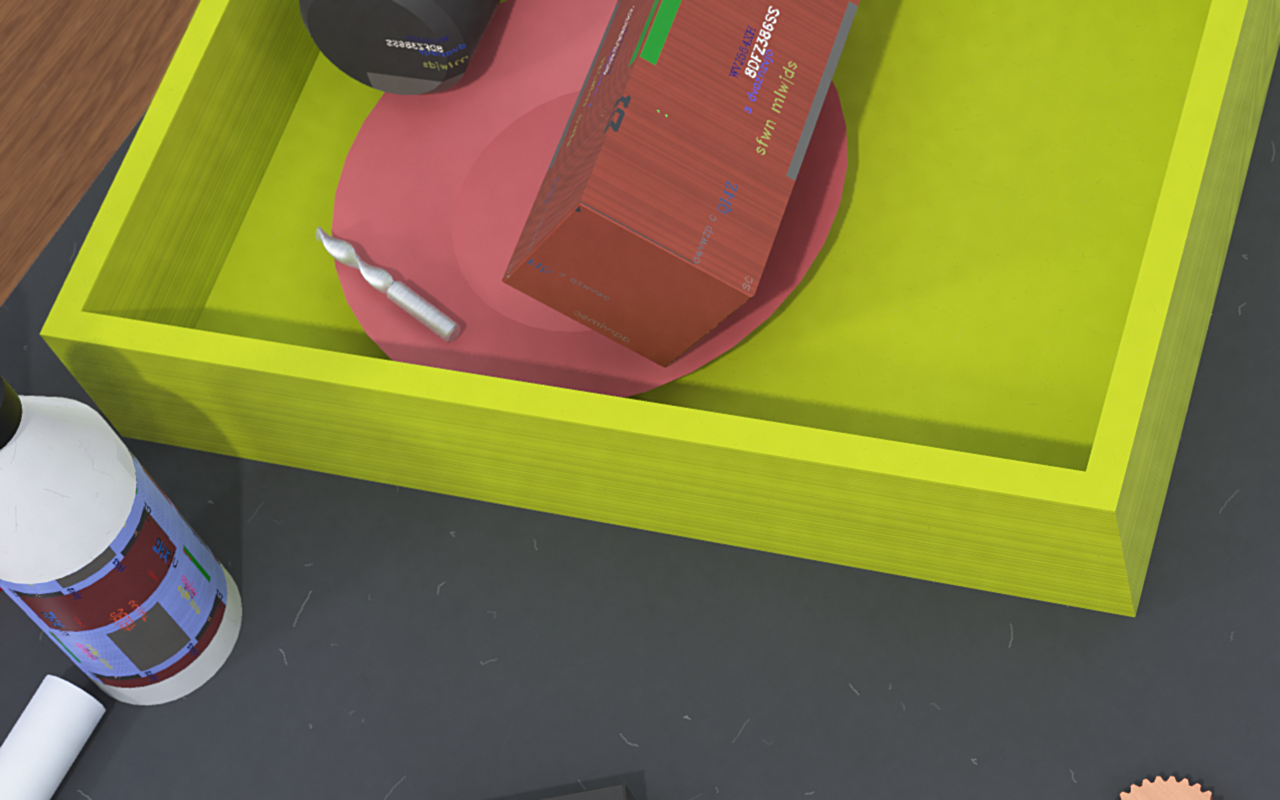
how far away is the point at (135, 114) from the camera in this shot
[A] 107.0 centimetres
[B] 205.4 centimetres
[B] 205.4 centimetres
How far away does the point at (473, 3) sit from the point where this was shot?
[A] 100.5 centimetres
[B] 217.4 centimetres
[A] 100.5 centimetres
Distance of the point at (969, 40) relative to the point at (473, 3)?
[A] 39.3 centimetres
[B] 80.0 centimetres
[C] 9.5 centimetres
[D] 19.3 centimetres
[D] 19.3 centimetres
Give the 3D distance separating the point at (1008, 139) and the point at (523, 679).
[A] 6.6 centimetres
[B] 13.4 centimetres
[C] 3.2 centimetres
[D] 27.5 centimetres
[D] 27.5 centimetres
